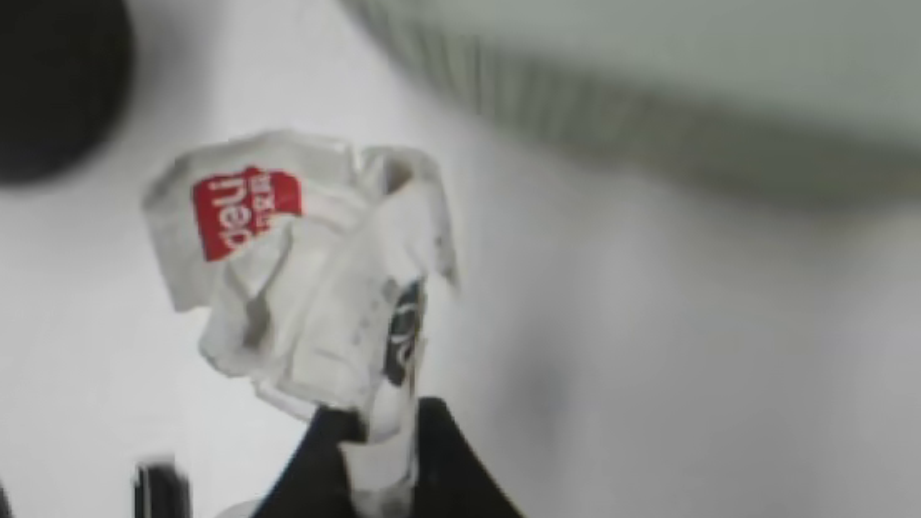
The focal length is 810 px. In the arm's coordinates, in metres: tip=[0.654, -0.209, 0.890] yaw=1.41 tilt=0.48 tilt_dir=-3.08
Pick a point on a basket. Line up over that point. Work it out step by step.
Basket: pixel (655, 44)
Going straight down, the gripper lands at: (418, 402)
Gap right in the image ≈ 0.062 m
Gap up in the image ≈ 0.094 m
Image right, in the arm's axes = (cos(yaw), sin(yaw)) = (cos(1.41), sin(1.41)) = (0.160, 0.987)
Image up, in the arm's axes = (-sin(yaw), cos(yaw)) = (-0.987, 0.160)
Move = gap right · image right + gap up · image up = 0.062 · (0.160, 0.987) + 0.094 · (-0.987, 0.160) = (-0.083, 0.076) m
Goal = tip + move = (0.654, -0.209) + (-0.083, 0.076) = (0.571, -0.133) m
Length of the move = √((-0.083)² + 0.076²) = 0.113 m
Lined up before moving (within 0.02 m)? 0.113 ≥ 0.02, so no
